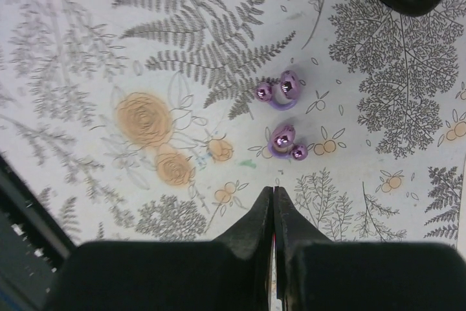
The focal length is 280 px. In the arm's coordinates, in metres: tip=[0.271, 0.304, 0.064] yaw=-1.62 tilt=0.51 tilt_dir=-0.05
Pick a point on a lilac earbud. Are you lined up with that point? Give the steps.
Lilac earbud: pixel (281, 139)
Spot straight below the gripper: (274, 153)
Error right in the image ≈ 0.004 m
Error up in the image ≈ 0.013 m
Image right, in the arm's axes = (cos(yaw), sin(yaw)) = (cos(-1.62), sin(-1.62)) = (-0.049, -0.999)
Image up, in the arm's axes = (-sin(yaw), cos(yaw)) = (0.999, -0.049)
Move = error right × image right + error up × image up = 0.004 × (-0.049, -0.999) + 0.013 × (0.999, -0.049) = (0.013, -0.005) m
New position = tip + move = (0.271, 0.304) + (0.013, -0.005) = (0.284, 0.299) m
Length of the move = √(0.013² + (-0.005)²) = 0.014 m
Lined up (within 0.02 m)? 0.014 < 0.02, so yes
